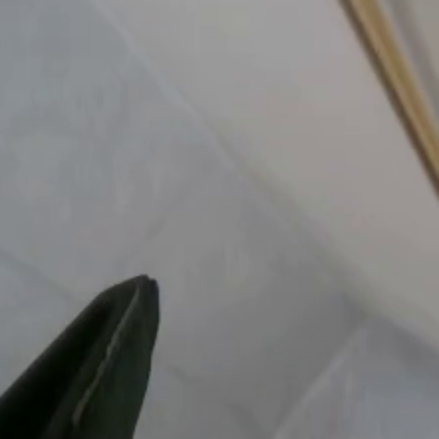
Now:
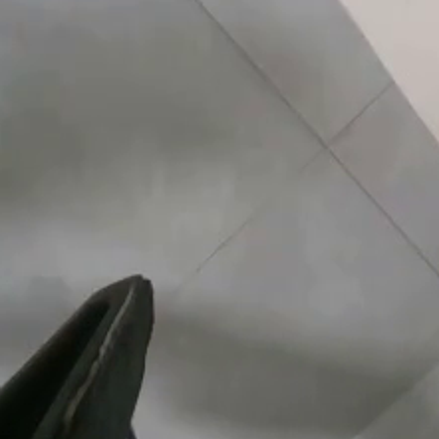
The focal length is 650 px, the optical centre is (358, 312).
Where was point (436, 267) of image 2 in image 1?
[216, 403]
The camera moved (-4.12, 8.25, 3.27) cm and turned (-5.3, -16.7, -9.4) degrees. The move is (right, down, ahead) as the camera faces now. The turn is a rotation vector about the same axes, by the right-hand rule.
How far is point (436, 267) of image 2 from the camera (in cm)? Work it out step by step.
Same point in image 1: (216, 403)
Lens distortion: small
Without the rotation = (216, 403) rotated by (5.3, 16.7, 9.4) degrees = (400, 333)
Disparity in y = 333 − 267 = 66 px
Pixels from centre = 333 − 312 = 21 px
Depth = (focal length × move down − pixels from centre × move ahead) / disparity = (650 × 8.25 − 21 × 3.27) / 66 = (5362.5 − 68.67) / 66 = 5293.83 / 66 = 80.2 cm
